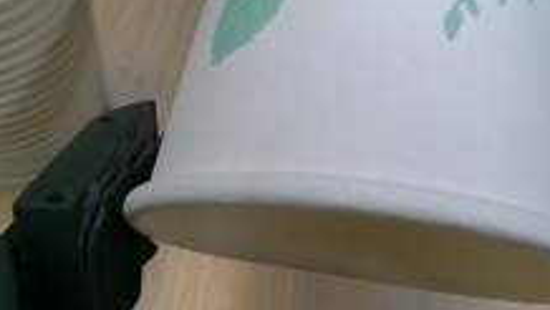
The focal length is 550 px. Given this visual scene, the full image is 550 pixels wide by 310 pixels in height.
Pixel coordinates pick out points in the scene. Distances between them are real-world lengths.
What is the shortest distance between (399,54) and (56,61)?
139 mm

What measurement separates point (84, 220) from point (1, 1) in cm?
9.1

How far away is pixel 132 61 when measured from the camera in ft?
0.80

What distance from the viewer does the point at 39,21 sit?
15.1cm

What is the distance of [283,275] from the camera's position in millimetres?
211

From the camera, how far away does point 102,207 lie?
0.07m

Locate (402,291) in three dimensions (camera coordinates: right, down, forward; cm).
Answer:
(5.0, 5.3, 21.6)

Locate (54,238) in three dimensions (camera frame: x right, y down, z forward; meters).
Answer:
(-0.028, 0.011, 0.071)

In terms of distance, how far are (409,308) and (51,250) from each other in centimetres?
17.0

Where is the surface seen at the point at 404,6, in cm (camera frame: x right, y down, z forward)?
(1.4, -1.6, 5.8)

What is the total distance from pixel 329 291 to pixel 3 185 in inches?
5.13

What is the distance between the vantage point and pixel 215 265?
0.21 metres

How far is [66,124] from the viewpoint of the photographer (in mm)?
199

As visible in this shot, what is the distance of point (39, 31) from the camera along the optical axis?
15.3cm

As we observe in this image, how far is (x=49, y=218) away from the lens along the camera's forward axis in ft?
0.23

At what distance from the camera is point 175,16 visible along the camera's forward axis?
0.26 m
